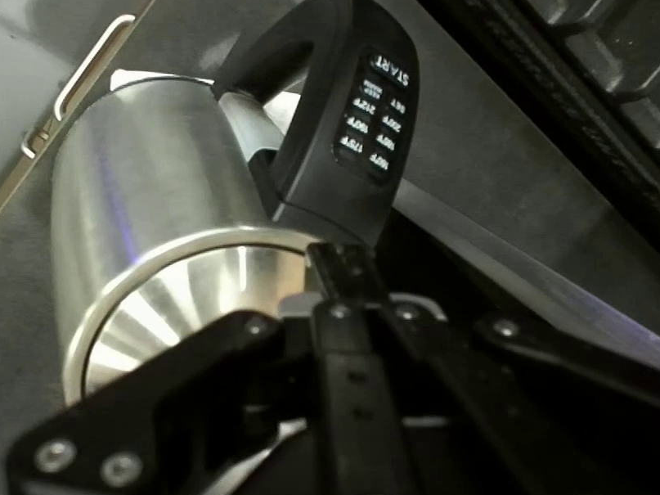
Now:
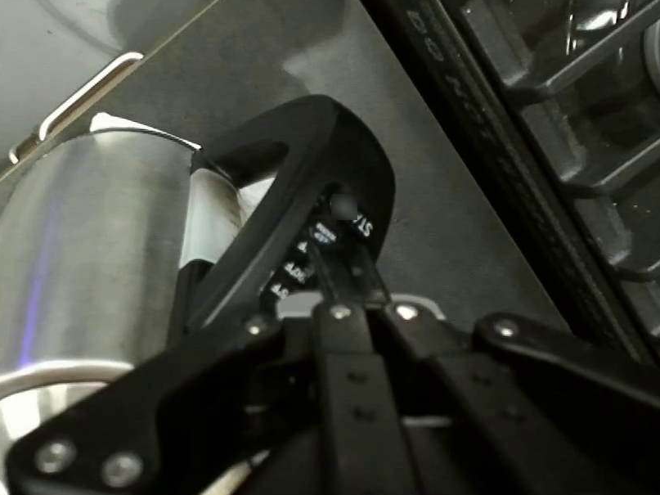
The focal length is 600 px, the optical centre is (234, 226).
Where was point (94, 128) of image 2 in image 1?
[114, 86]
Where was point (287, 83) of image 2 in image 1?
[279, 3]
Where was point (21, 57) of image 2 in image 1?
out of view
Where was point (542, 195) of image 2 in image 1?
[534, 45]
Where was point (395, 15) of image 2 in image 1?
out of view
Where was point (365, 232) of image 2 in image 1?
[403, 82]
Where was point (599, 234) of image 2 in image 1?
[592, 66]
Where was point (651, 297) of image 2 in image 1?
[650, 114]
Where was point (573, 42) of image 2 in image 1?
out of view
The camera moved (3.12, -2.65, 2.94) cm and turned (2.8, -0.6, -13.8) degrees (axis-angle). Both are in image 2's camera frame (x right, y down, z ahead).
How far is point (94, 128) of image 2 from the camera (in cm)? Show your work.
Match in image 1: (114, 86)
Lens distortion: small
Corrected for the turn = (114, 86) rotated by (-2.8, 0.6, 13.8) degrees = (155, 93)
Shift in x = 155 − 94 = 61 px
Pixels from centre = 155 − 234 = -79 px
Depth = (focal length × move right − pixels from centre × move ahead) / shift = (600 × 3.12 − (-79) × 2.94) / 61 = (1872 − (-232.26)) / 61 = 2104.26 / 61 = 34.5 cm
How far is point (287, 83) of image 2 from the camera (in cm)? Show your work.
Match in image 1: (279, 3)
Lens distortion: small
Corrected for the turn = (279, 3) rotated by (-2.8, 0.6, 13.8) degrees = (332, 53)
Shift in x = 332 − 287 = 45 px
Pixels from centre = 332 − 234 = 98 px
Depth = (focal length × move right − pixels from centre × move ahead) / shift = (600 × 3.12 − 98 × 2.94) / 45 = (1872 − 288.12) / 45 = 1583.88 / 45 = 35.2 cm
